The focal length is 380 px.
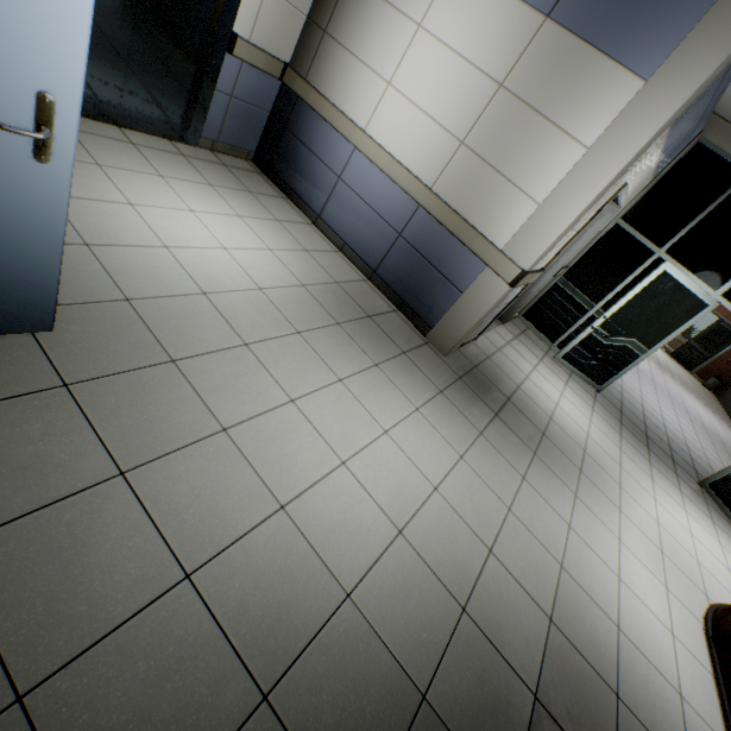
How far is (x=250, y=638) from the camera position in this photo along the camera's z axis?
56.6 inches

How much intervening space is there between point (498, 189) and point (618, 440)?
12.9 feet

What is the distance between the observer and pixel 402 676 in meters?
1.63

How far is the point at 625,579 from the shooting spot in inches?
119

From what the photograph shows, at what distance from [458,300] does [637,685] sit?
308cm

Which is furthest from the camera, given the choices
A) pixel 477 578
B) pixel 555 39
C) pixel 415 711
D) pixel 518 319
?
pixel 518 319

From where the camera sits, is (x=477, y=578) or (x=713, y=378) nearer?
(x=477, y=578)

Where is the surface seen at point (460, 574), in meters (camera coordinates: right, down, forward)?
(0.54, 1.19, 2.17)

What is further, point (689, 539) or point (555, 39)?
point (689, 539)

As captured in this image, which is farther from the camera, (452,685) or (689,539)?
(689,539)

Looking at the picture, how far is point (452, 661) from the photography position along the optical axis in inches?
70.8

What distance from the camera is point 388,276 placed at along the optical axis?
4184mm

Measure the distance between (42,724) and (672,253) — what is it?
23.9 feet

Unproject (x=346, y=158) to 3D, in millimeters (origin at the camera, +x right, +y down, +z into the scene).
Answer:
(-207, -2256, 4135)

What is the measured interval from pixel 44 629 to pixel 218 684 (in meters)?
0.57

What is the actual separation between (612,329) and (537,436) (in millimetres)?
2959

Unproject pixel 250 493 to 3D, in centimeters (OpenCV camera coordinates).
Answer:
(-55, 61, 183)

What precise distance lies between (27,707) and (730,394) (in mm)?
19976

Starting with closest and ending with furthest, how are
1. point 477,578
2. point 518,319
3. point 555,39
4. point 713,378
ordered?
point 477,578 → point 555,39 → point 518,319 → point 713,378

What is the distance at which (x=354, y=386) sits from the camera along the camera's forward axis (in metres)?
2.83

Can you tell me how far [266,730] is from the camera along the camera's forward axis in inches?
50.8

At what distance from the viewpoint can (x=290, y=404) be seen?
2360 millimetres

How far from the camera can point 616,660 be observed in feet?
7.77
